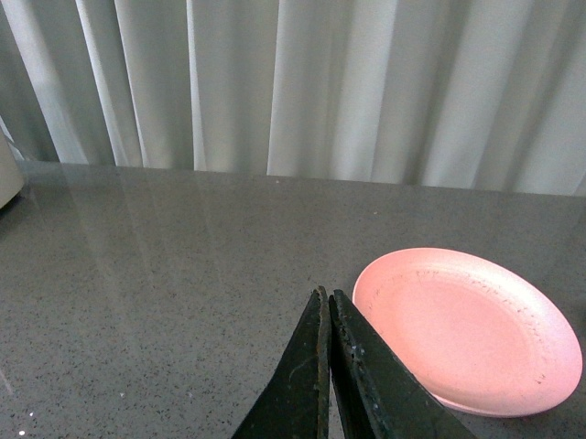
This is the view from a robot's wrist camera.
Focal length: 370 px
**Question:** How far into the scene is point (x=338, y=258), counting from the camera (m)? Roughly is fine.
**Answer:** 0.51 m

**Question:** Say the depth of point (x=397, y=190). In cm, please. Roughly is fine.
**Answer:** 69 cm

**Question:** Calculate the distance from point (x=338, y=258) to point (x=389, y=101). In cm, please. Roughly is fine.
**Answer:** 30 cm

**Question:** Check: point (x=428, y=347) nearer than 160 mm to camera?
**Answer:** no

